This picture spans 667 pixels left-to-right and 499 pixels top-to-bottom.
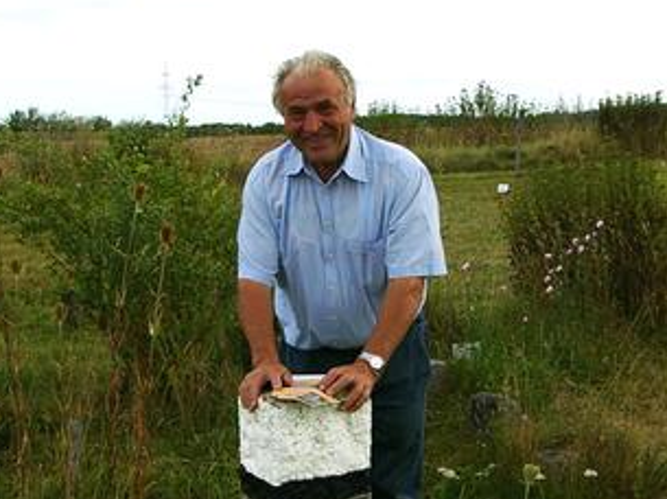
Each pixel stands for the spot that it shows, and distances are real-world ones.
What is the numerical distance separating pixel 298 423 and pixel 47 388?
12.2 ft

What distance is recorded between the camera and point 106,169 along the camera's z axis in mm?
6628

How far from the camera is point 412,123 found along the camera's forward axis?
1123 inches

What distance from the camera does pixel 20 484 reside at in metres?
4.00

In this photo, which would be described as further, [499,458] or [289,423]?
[499,458]

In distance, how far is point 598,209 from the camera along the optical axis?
8089 mm

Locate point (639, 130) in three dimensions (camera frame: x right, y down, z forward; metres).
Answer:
(6.02, -2.33, 23.70)

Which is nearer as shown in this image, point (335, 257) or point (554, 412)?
point (335, 257)

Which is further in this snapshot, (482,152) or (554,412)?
(482,152)

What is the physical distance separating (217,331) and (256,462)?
3.33 metres

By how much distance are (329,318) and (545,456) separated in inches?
76.9

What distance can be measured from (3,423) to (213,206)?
1.70 meters

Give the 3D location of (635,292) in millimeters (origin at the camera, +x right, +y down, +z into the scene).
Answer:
(1994, 287, 7891)

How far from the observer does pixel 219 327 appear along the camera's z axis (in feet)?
20.4

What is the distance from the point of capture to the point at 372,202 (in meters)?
3.30

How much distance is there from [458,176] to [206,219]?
15237mm

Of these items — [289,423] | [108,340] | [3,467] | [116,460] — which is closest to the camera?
[289,423]

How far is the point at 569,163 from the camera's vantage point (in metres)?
9.52

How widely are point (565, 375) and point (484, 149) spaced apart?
59.6ft

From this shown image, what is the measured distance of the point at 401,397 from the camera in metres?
3.61

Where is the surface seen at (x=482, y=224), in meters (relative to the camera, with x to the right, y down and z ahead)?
(1.75, -0.29, 14.03)

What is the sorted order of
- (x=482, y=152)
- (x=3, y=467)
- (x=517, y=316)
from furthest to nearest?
(x=482, y=152), (x=517, y=316), (x=3, y=467)

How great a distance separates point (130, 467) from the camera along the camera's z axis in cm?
420
